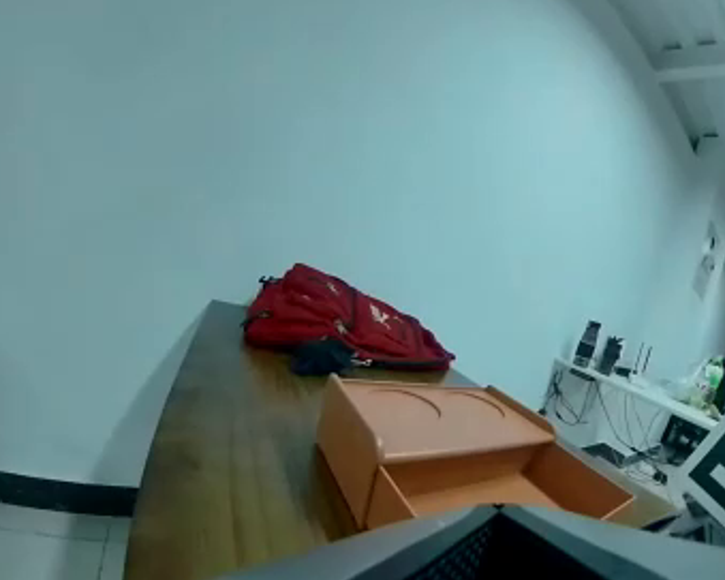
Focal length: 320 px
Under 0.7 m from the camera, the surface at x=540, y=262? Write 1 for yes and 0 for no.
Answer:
0
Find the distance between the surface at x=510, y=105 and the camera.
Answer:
It's roughly 1.114 m from the lens.
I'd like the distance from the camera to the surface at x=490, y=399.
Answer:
0.397 m.
